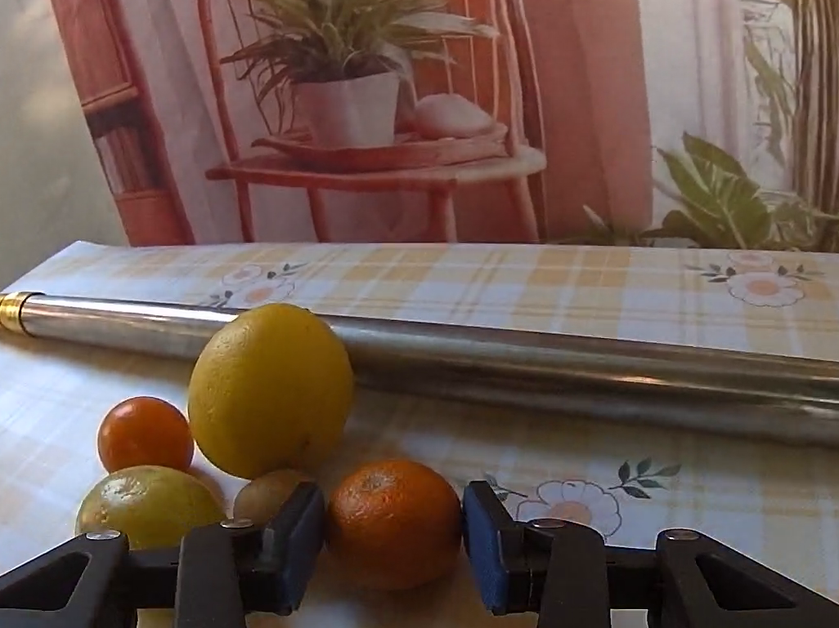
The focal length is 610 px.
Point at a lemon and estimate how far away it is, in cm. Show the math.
Position in the image: (273, 376)
Edge pixels: (188, 401), (353, 378)
Apparent span = sqrt((353 - 188)^2 + (401 - 378)^2) = 167 px
Actual span: about 5.5 cm
Depth = focal length * actual span / apparent span = 610 * 5.5 / 167 = 20.1 cm
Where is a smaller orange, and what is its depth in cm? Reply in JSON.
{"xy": [141, 432], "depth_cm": 20.4}
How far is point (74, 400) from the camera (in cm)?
28.5
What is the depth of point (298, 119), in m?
0.69
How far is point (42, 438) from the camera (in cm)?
26.3
